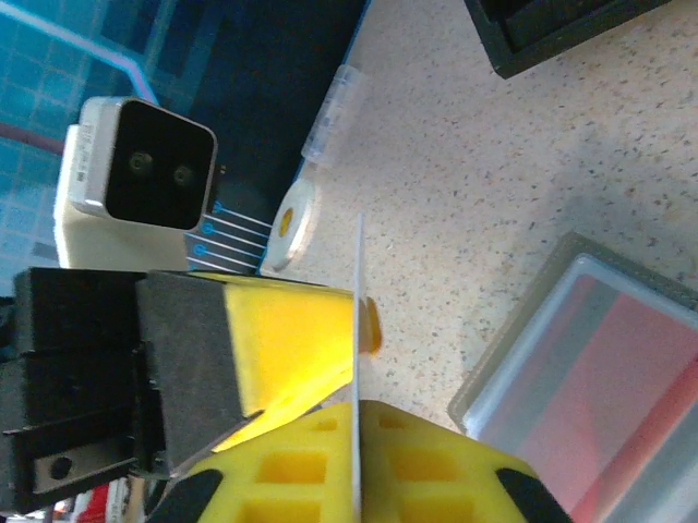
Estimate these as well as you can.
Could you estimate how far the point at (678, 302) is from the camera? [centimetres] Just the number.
13.7

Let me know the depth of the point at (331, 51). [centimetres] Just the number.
64.5

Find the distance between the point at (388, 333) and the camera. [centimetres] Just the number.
29.2

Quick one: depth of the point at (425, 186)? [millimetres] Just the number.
310

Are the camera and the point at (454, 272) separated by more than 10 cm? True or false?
true

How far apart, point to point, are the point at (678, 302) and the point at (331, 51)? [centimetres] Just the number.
62.5

